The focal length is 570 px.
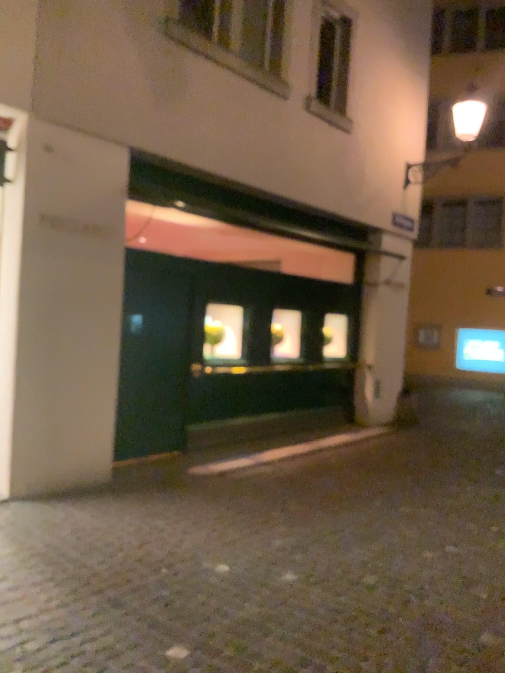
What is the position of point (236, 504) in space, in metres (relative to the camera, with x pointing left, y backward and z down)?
(0.12, -4.82, 1.49)

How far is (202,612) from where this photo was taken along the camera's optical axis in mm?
3033

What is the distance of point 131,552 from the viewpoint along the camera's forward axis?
12.4 feet

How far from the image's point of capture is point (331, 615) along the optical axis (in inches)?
119

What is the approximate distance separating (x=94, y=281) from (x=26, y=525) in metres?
2.06

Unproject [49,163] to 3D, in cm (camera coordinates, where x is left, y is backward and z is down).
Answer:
(171, -484, -141)

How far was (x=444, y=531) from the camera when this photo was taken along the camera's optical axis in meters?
4.34

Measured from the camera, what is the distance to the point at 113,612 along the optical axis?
3.02 metres

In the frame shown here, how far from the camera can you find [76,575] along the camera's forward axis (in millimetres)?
3422

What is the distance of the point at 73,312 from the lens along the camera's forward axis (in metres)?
4.88

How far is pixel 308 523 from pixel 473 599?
4.68 ft

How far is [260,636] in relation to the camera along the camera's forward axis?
2.80 m

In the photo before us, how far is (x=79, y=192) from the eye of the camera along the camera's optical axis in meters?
4.91

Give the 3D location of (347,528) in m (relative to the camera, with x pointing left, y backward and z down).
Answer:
(-0.73, -4.34, 1.52)
